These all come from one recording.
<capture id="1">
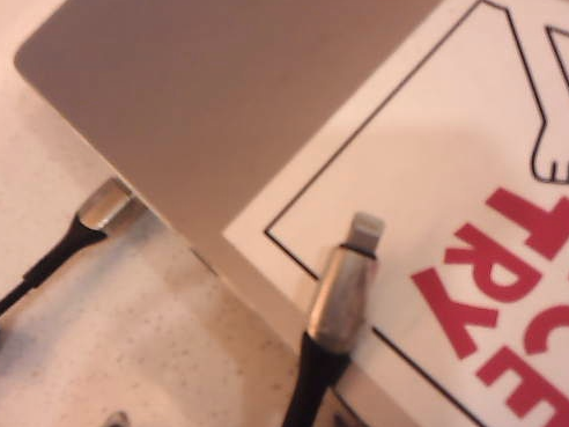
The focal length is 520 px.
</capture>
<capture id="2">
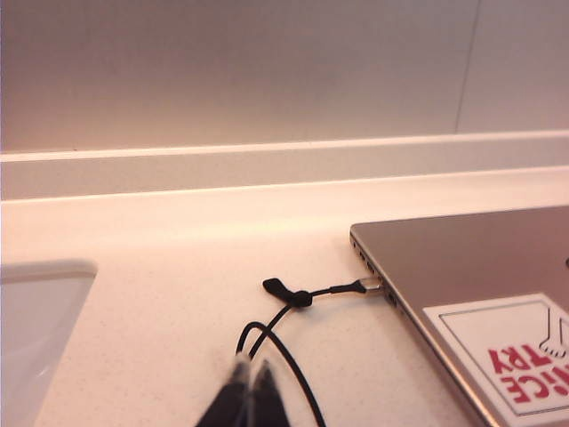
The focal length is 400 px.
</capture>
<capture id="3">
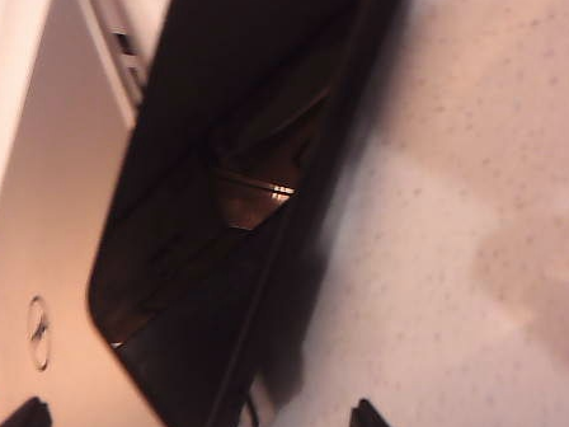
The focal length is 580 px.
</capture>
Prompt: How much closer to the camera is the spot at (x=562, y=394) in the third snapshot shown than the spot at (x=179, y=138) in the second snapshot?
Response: 39.0 centimetres.

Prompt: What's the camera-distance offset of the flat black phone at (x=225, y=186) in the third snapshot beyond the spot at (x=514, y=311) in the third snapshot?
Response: 5.9 centimetres.

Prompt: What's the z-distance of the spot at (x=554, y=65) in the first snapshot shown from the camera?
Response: 11.4 centimetres.

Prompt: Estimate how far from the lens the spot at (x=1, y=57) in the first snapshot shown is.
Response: 23.9 centimetres.

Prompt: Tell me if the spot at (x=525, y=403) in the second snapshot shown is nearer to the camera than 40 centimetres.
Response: Yes.

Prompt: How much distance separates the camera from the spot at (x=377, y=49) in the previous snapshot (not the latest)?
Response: 48.9 centimetres.

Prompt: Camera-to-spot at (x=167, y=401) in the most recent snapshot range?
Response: 17.2 centimetres.

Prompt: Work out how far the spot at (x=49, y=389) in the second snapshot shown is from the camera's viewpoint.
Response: 23.4 centimetres.

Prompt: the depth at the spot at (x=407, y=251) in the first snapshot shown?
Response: 10.7 centimetres.

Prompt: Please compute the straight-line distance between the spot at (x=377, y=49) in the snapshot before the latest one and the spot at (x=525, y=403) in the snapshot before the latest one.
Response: 41.1 centimetres.

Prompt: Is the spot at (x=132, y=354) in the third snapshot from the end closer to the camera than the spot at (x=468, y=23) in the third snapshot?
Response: No.

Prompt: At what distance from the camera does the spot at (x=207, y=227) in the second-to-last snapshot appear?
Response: 42.0 centimetres.

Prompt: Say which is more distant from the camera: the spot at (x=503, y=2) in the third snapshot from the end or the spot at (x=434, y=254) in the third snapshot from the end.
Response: The spot at (x=503, y=2) in the third snapshot from the end.

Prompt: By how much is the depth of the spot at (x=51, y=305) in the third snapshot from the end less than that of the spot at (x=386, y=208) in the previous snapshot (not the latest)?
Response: 30.6 centimetres.

